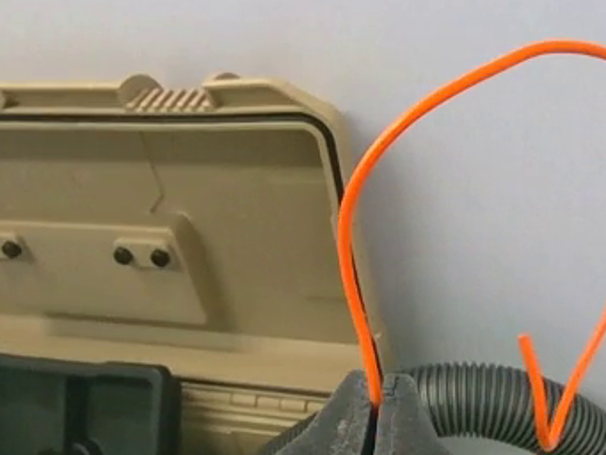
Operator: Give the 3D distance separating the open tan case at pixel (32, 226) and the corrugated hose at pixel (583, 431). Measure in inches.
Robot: 15.6
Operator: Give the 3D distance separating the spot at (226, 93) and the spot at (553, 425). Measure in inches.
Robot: 10.4
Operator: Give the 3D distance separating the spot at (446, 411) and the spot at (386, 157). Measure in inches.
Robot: 6.1
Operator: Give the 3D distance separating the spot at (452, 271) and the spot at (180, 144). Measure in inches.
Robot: 7.2
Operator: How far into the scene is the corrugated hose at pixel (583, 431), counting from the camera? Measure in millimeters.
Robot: 446
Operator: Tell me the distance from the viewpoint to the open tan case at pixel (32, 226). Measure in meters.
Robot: 0.566
